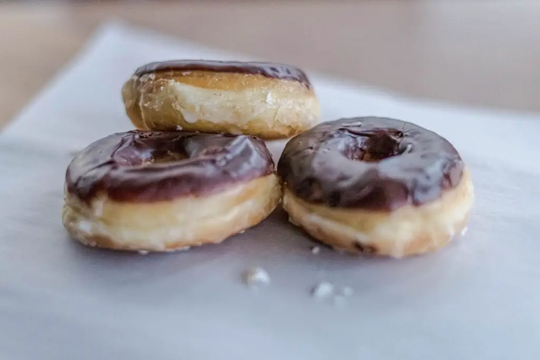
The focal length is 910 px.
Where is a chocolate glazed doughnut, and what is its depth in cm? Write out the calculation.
Position in the image: (167, 189)
Edge pixels: (65, 199), (277, 179)
Size in the image = √((277 - 65)² + (199 - 179)²) = 213 px
Real size ≈ 9.0 cm
Distance = focal length · real size / size in the image = 910 · 9.0 / 213 = 38.5 cm
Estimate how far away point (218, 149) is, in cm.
39.8
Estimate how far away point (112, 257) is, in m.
0.392
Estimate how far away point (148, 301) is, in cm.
36.9
